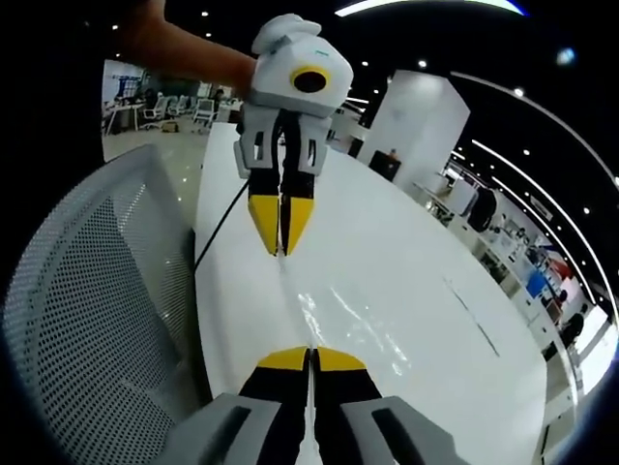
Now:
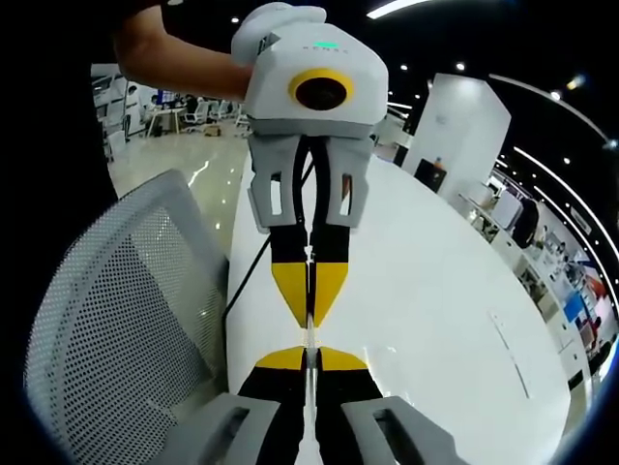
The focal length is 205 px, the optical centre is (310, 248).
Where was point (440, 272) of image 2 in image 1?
[395, 245]
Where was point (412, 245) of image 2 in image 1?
[366, 222]
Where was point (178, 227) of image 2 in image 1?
[150, 197]
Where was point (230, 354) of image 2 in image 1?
[201, 315]
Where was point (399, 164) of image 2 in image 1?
[354, 155]
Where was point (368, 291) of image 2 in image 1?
[327, 257]
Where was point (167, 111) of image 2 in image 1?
[127, 107]
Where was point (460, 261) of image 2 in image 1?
[415, 237]
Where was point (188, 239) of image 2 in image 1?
[158, 210]
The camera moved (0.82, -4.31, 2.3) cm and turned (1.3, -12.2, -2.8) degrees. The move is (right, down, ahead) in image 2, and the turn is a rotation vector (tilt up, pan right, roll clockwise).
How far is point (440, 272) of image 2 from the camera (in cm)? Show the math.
Match in image 1: (395, 245)
Lens distortion: too large to triangulate
Depth by eye ≈ 43.9 cm
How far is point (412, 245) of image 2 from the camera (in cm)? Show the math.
Match in image 1: (366, 222)
Lens distortion: too large to triangulate
Depth by eye ≈ 50.2 cm
